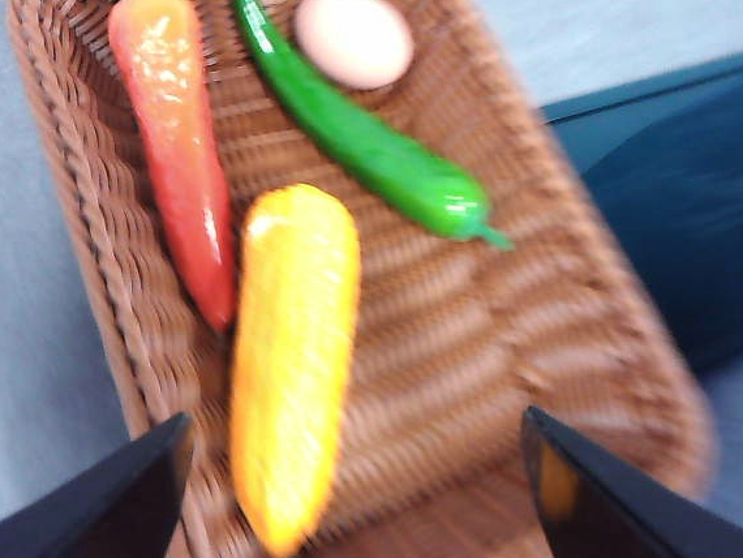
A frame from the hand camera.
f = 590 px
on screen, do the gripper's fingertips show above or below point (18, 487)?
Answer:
above
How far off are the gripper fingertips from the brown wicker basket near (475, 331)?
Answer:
approximately 16.9 cm
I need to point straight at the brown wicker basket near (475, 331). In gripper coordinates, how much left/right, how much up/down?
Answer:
right by 5.5 cm; down by 5.0 cm
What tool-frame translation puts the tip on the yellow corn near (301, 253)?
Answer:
left by 2.3 cm; up by 0.1 cm; forward by 11.5 cm
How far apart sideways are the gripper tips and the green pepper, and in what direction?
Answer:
right by 3.1 cm
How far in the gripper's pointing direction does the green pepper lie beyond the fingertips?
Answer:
approximately 16.0 cm
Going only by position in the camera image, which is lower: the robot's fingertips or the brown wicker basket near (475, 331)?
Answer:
the robot's fingertips
